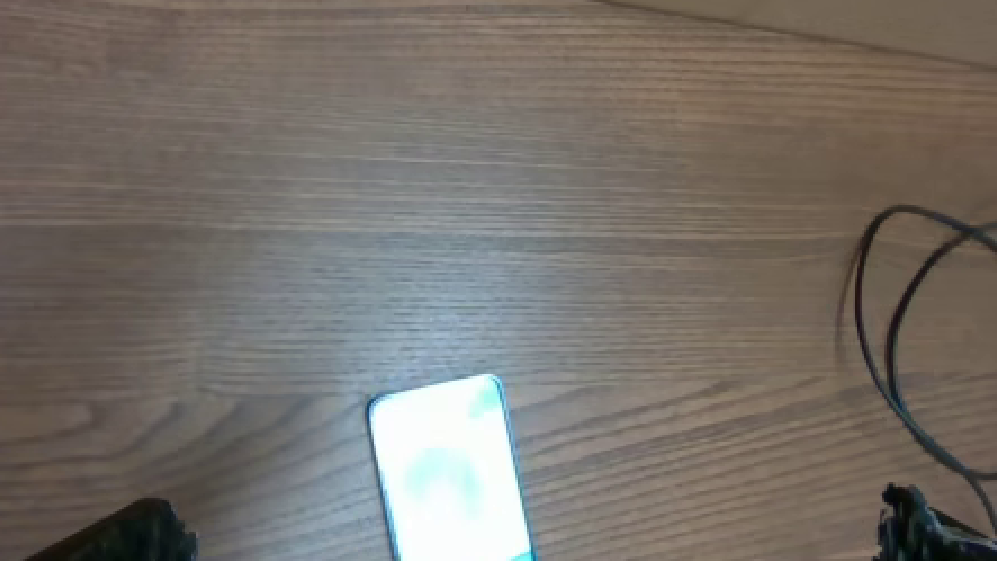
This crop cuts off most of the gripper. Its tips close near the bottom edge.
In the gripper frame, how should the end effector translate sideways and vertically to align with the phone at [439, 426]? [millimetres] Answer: left by 55 mm, down by 178 mm
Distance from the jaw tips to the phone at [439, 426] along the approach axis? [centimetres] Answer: 25.4 cm
